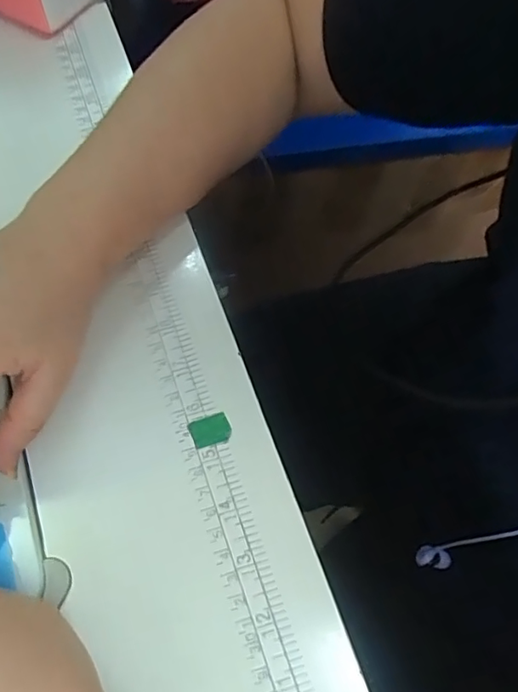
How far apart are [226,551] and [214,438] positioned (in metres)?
0.053

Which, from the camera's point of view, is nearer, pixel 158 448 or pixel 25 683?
pixel 25 683

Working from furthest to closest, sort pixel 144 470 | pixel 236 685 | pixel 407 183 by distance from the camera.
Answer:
pixel 407 183, pixel 144 470, pixel 236 685

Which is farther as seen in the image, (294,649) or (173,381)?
(173,381)

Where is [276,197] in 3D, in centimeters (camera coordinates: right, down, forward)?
(1.4, -15.6, 60.4)

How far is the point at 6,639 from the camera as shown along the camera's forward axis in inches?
6.15

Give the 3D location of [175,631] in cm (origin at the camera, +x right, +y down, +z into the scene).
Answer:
(-3.6, 12.3, 21.8)

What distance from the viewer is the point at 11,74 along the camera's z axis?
0.367 m

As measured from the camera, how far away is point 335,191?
62.8 centimetres

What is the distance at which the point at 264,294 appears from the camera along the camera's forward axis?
711mm

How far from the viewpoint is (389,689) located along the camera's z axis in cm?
41.4

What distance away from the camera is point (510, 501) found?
0.915ft

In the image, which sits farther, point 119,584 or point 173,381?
point 173,381

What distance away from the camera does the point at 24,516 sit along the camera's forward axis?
0.759 ft

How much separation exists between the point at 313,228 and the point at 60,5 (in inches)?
14.54

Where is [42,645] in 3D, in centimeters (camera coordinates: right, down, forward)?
(-7.0, 9.8, 15.9)

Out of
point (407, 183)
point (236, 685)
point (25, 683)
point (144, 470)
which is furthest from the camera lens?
point (407, 183)

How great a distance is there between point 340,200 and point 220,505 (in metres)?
0.473

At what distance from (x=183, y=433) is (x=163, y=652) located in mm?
97

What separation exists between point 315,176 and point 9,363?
0.460 meters

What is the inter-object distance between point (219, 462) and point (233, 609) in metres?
0.065

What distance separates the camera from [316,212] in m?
0.645

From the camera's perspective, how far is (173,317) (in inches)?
11.26
